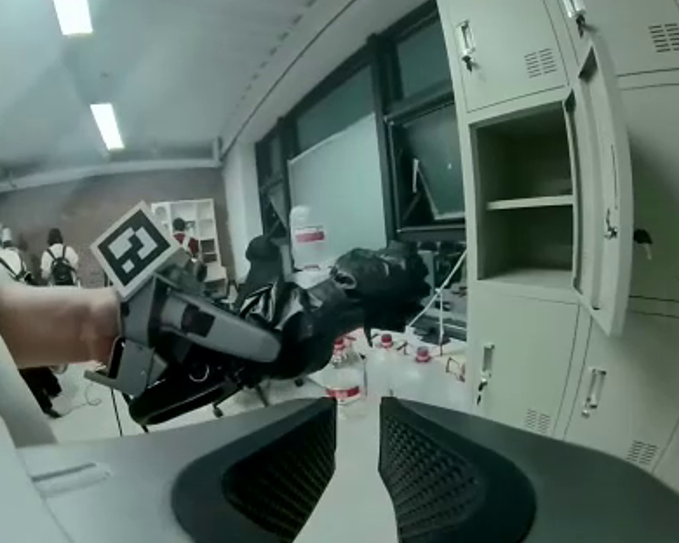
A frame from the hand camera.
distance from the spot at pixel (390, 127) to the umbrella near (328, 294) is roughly 175.5 cm
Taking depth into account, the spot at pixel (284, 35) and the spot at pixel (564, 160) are 242.7 cm apart.
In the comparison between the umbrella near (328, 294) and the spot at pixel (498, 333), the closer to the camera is the umbrella near (328, 294).
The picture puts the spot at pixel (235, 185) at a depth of 380.2 cm.
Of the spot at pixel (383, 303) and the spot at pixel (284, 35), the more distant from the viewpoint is the spot at pixel (284, 35).
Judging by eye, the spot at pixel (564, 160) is 66.6 cm from the camera.
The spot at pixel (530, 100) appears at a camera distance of 44.4 cm.
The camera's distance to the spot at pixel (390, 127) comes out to 164.6 cm.
